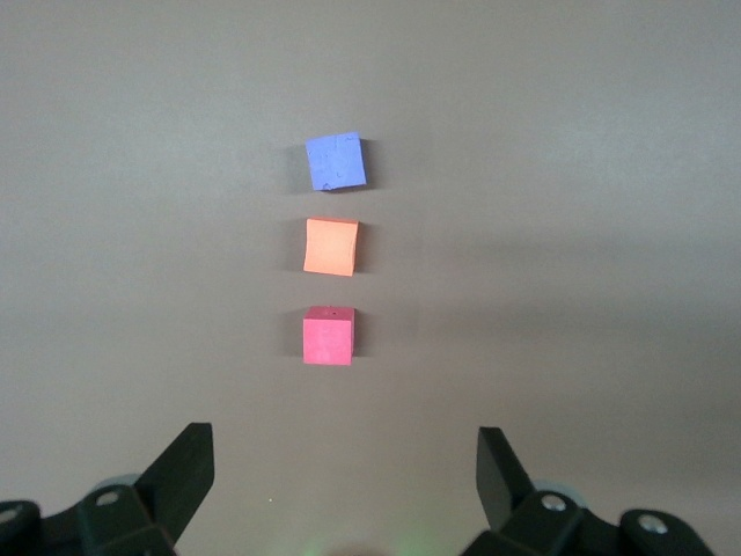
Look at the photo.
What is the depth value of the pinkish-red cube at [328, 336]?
~55.8 cm
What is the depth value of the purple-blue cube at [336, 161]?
~51.5 cm
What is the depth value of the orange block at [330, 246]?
~53.8 cm
